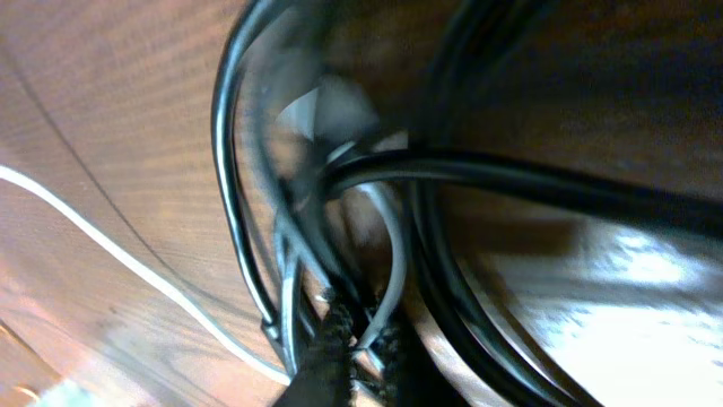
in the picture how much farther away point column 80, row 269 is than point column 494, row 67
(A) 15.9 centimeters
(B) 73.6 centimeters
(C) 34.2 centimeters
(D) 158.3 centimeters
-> (A)
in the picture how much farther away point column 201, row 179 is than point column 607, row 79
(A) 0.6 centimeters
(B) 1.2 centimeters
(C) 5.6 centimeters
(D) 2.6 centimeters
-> (C)
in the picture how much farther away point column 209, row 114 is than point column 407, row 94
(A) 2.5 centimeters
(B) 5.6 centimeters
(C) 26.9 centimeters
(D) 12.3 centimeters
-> (A)
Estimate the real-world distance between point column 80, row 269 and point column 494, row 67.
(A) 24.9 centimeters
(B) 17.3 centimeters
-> (A)
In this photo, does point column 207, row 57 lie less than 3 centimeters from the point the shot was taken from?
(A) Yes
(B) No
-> (B)
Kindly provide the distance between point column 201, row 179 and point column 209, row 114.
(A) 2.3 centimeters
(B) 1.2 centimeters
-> (A)
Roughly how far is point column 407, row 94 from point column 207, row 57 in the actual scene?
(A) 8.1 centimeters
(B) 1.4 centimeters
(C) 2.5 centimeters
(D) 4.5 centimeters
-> (D)
